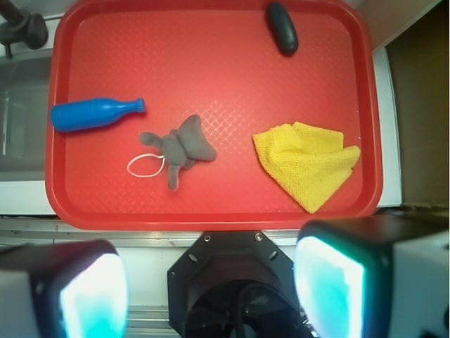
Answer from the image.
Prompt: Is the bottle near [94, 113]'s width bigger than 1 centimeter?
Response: yes

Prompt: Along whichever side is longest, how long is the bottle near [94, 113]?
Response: roughly 11.2 centimeters

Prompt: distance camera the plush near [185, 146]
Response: roughly 25.9 centimeters

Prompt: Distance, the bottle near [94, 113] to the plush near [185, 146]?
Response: roughly 11.3 centimeters

